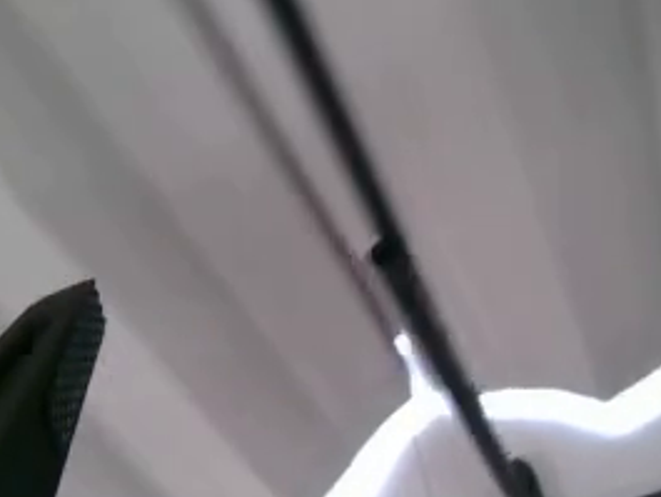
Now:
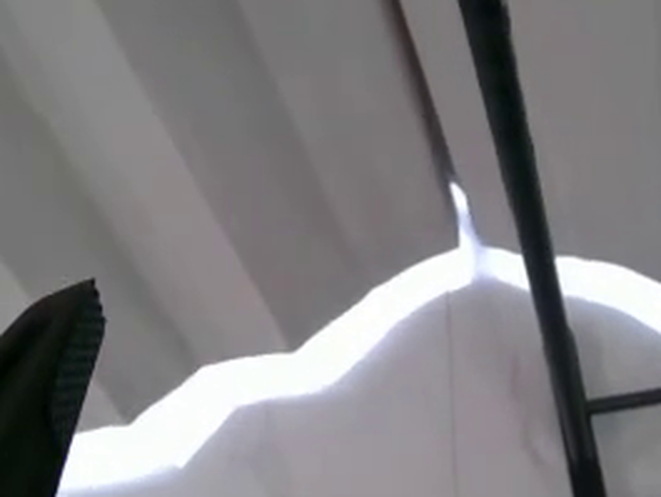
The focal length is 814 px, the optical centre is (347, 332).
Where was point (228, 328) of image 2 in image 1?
out of view
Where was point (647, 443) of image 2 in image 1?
out of view
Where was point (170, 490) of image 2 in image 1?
out of view
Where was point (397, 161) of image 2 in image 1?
[358, 348]
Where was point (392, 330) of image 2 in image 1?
[378, 487]
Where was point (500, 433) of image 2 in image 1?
out of view
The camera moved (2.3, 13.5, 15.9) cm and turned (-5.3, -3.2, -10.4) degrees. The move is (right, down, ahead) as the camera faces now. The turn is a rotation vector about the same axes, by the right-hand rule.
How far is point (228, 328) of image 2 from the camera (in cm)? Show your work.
Same point in image 1: out of view, so can't triangulate
Estimated depth ≈ 112.6 cm
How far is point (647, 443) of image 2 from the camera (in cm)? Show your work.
Same point in image 1: out of view, so can't triangulate
Estimated depth ≈ 93.0 cm
